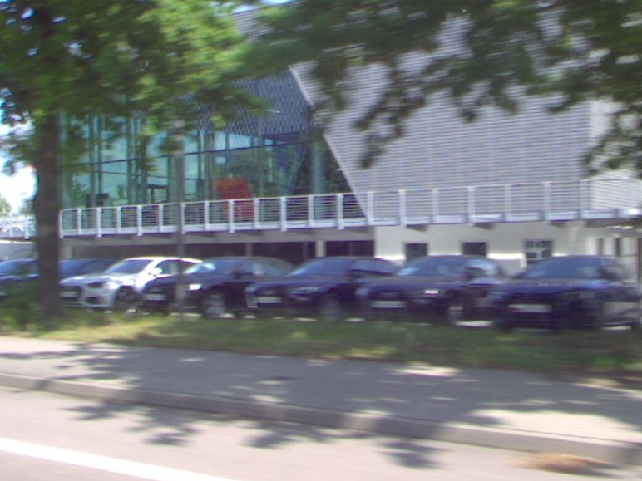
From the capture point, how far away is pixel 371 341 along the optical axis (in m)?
10.9

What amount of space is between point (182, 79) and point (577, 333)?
810 centimetres

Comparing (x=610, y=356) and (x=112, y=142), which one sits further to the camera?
(x=112, y=142)

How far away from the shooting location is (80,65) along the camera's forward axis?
52.8ft

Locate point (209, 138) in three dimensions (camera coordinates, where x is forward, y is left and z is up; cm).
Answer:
(1407, 190, 168)

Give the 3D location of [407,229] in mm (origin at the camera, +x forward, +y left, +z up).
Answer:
(32069, -3429, 397)

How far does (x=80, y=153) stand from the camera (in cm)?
1586

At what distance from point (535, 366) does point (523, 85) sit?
333 centimetres

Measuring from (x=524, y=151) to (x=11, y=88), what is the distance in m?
18.7

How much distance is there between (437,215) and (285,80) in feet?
67.8

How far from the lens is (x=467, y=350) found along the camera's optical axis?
389 inches

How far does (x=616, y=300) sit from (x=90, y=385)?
865 centimetres

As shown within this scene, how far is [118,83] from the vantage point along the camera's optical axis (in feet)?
43.8

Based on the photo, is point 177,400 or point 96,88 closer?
point 177,400

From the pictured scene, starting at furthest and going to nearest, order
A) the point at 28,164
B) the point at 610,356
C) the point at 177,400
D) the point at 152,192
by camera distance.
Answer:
the point at 152,192 > the point at 28,164 > the point at 610,356 > the point at 177,400

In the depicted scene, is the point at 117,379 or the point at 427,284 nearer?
the point at 117,379

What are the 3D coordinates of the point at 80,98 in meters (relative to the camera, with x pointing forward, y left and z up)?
(14.24, 4.13, 2.35)

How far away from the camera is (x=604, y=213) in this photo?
26.0 metres

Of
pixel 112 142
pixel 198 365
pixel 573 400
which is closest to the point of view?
pixel 573 400

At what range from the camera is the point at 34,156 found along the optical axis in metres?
15.0

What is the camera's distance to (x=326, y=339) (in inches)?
454

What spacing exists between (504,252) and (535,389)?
73.1 ft

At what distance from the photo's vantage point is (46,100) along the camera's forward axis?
13.2 metres
